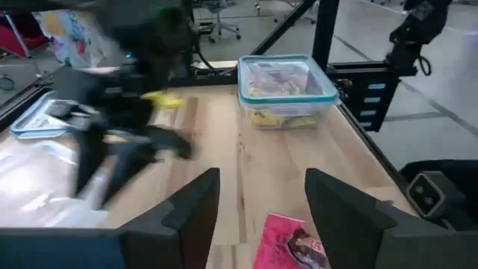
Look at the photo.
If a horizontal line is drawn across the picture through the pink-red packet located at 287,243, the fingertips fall above it.
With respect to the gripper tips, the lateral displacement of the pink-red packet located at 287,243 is 46 mm to the right.
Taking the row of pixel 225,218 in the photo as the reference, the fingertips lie above it.
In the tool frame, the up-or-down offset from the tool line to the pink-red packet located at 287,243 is 163 mm down.
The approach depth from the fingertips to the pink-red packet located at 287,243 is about 132 mm.
